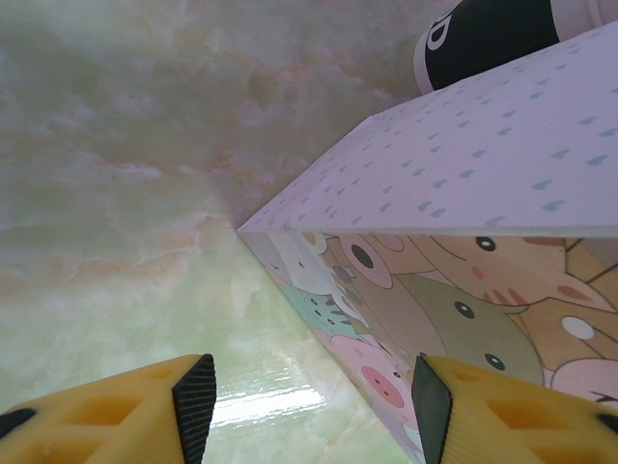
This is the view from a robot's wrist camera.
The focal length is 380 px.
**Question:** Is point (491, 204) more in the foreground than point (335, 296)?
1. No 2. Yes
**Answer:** 2. Yes

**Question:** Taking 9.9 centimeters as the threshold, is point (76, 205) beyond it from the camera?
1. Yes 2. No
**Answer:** 1. Yes

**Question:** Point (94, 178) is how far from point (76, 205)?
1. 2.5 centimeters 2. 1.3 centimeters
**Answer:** 2. 1.3 centimeters

